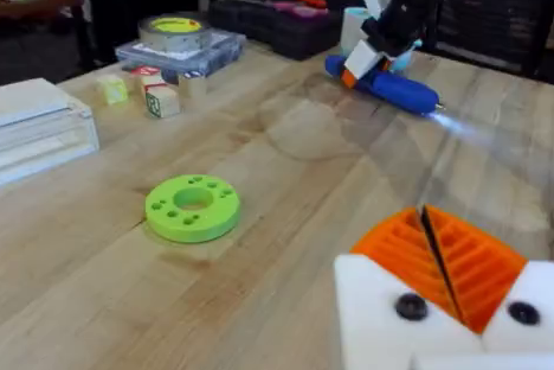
Which one is more distant from the lens: the green disc at [193, 202] or the screwdriver at [404, 91]?
=> The screwdriver.
Would the green disc at [193, 202] make it through a 3.9 cm-wide passage?
=> No.
